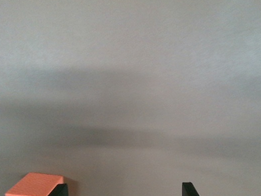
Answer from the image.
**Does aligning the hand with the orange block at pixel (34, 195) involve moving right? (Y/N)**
N

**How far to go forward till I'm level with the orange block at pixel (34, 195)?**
That'd be 10.6cm.

